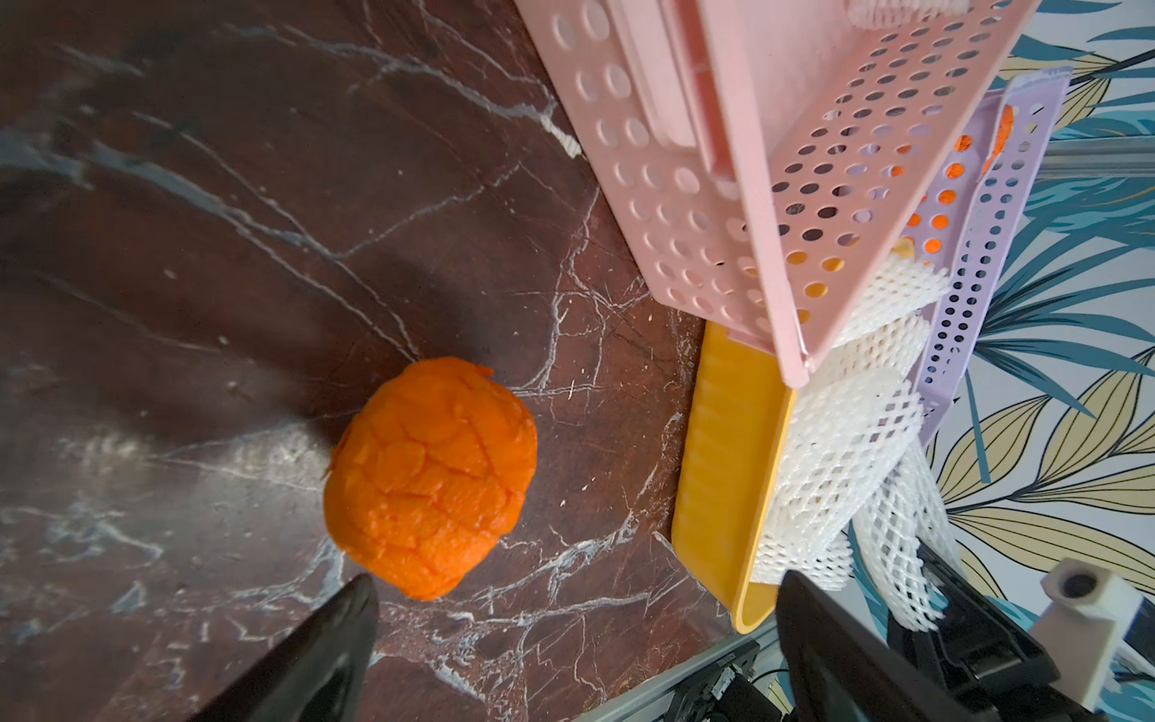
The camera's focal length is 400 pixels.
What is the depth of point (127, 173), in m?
0.089
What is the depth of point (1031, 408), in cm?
55.9
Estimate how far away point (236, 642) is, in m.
0.131
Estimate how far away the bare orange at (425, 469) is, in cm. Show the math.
Actual size ~ 4.9 cm
Edge pixels: (363, 408), (498, 540)
Size in pixels = sqrt((498 - 363)**2 + (540 - 408)**2) = 189 px
Distance = focal length * actual size / size in pixels = 400 * 4.9 / 189 = 10.4 cm
